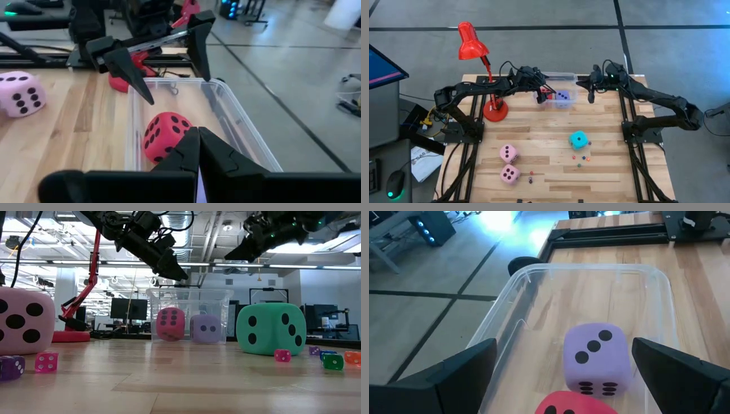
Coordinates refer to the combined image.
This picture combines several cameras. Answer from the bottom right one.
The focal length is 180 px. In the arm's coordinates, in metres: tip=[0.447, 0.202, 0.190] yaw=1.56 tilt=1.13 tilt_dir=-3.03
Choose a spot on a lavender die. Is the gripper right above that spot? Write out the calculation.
Lavender die: at (598, 355)
Where the gripper would land: (587, 404)
Gap right in the picture ~ 0.020 m
Gap up in the picture ~ 0.054 m
Picture right, in the arm's axes = (cos(yaw), sin(yaw)) = (cos(1.56), sin(1.56)) = (0.011, 1.000)
Picture up, in the arm's axes = (-sin(yaw), cos(yaw)) = (-1.000, 0.011)
Move = gap right * picture right + gap up * picture up = 0.020 * (0.011, 1.000) + 0.054 * (-1.000, 0.011) = (-0.054, 0.021) m
Target = tip + move = (0.447, 0.202) + (-0.054, 0.021) = (0.393, 0.223) m
Length of the move = sqrt((-0.054)**2 + 0.021**2) = 0.058 m
Lined up (within 0.02 m)? 0.058 >= 0.02, so no
